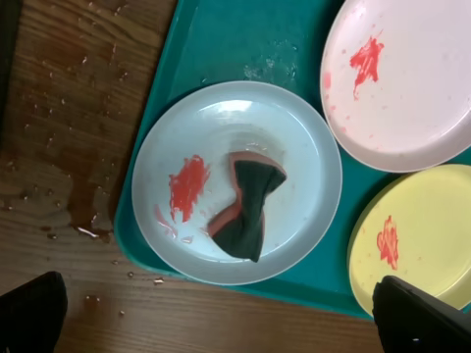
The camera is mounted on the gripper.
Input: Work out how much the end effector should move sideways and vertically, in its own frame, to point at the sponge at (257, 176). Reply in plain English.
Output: Move the gripper 3.1 cm right and 4.4 cm down.
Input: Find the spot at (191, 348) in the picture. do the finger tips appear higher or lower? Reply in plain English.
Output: The finger tips are higher in the picture.
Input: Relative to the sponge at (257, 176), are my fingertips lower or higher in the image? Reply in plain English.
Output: In the image, the fingertips appear lower than the sponge at (257, 176).
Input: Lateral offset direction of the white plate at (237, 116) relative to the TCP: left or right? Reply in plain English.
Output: From what I can see, right.
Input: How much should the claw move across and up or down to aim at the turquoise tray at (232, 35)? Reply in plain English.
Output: Slide 0.9 cm right and 6.2 cm up.
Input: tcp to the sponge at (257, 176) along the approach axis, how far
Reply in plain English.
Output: About 16.9 cm along the axis.
